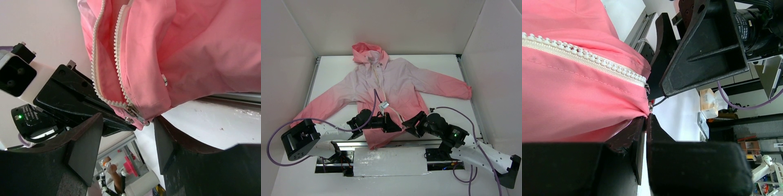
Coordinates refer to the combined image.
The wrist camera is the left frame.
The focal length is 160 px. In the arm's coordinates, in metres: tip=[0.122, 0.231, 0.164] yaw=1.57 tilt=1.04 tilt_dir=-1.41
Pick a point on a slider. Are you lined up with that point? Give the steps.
Slider: pixel (131, 110)
Where the gripper would land, going straight down: (127, 117)
Gap right in the picture ≈ 0.001 m
Gap up in the picture ≈ 0.013 m
Picture right, in the arm's axes = (cos(yaw), sin(yaw)) = (cos(1.57), sin(1.57)) = (0.001, 1.000)
Picture up, in the arm's axes = (-sin(yaw), cos(yaw)) = (-1.000, 0.001)
Move = gap right × picture right + gap up × picture up = 0.001 × (0.001, 1.000) + 0.013 × (-1.000, 0.001) = (-0.013, 0.001) m
Goal = tip + move = (0.122, 0.231) + (-0.013, 0.001) = (0.109, 0.232) m
Distance to move = √((-0.013)² + 0.001²) = 0.013 m
Lined up (within 0.02 m)? 0.013 < 0.02, so yes
